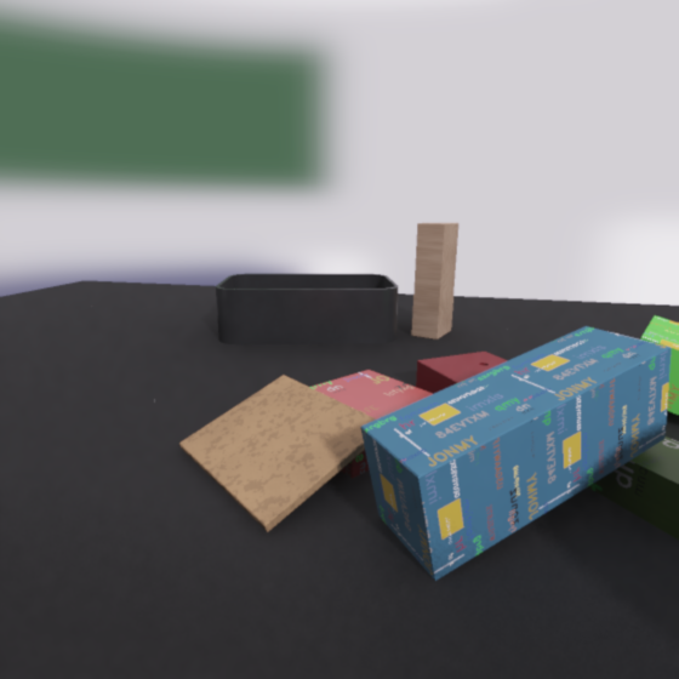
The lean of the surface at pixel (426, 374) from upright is 1°.
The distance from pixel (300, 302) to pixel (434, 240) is 0.15 m.
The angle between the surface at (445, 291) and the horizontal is 90°.
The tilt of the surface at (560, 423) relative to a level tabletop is 90°.
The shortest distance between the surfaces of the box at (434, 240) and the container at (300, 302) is 0.02 m.
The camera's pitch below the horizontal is 16°.
